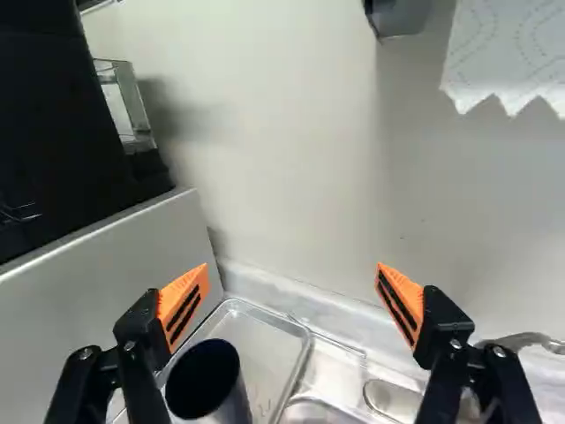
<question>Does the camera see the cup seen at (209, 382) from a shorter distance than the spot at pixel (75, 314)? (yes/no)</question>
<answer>no</answer>
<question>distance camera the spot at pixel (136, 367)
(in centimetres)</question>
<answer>9.4 cm</answer>
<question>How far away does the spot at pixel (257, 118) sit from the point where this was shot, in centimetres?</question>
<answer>35.0 cm</answer>
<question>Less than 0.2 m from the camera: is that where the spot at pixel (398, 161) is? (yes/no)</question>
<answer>no</answer>
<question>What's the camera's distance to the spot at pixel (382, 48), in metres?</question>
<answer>0.243 m</answer>
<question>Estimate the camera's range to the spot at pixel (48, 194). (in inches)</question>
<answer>9.3 in</answer>
